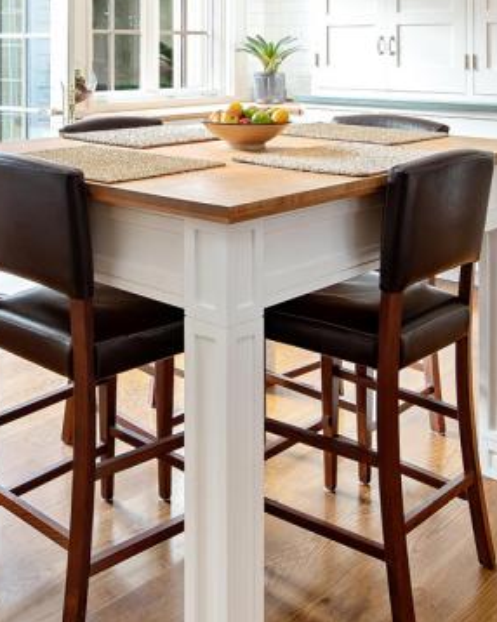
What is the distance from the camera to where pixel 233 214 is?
175 centimetres

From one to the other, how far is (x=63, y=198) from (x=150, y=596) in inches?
38.5

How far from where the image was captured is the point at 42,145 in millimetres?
2761

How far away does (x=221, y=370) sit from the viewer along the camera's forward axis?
183 cm

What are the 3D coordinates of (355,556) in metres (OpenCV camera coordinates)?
(0.27, 0.62, 2.64)

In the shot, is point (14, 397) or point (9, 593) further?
point (14, 397)

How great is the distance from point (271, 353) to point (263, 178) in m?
2.29

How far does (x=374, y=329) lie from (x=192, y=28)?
4441 millimetres

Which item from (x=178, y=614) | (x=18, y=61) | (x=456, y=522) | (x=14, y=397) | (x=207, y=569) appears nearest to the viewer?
(x=207, y=569)

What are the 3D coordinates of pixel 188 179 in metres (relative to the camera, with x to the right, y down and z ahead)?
(-0.12, -0.27, 2.13)

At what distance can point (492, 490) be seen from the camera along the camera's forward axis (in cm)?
304

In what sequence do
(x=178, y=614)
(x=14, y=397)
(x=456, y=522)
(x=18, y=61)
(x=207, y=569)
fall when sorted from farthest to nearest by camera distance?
1. (x=18, y=61)
2. (x=14, y=397)
3. (x=456, y=522)
4. (x=178, y=614)
5. (x=207, y=569)

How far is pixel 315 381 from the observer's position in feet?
13.4

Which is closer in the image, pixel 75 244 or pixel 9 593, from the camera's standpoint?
pixel 75 244

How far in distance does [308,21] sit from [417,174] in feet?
15.1

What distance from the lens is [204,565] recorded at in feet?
6.31

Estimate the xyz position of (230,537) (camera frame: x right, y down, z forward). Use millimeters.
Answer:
(-34, 412, 1879)

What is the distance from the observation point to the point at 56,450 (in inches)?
128

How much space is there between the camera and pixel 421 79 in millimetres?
5805

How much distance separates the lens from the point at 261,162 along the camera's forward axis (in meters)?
2.41

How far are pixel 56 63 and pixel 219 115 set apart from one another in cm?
243

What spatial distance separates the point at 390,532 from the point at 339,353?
0.40 meters

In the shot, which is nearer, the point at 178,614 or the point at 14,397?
the point at 178,614
